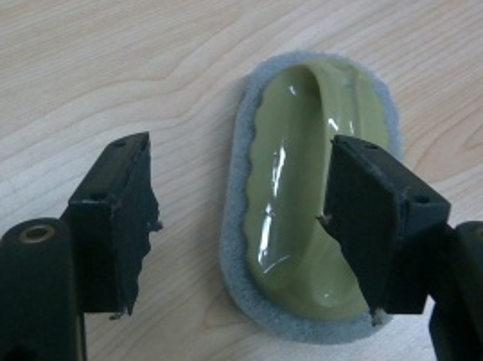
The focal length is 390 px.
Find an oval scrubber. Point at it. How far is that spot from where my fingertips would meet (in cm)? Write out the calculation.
Where the fingertips would meet: pixel (238, 178), depth ≈ 11.4 cm
Oval scrubber: pixel (316, 97), depth ≈ 16.4 cm
Ahead = object depth - fingertip depth = 16.4 - 11.4 = 5.0 cm
Right of the fingertips ≈ 3.8 cm
Down from the fingertips ≈ -3.1 cm
Straight-line distance = √(ahead² + right² + down²) = √(5.0² + 3.8² + (-3.1)²) = 7.0 cm
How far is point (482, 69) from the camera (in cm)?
22.9
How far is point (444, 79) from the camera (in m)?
0.226
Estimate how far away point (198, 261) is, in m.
0.183
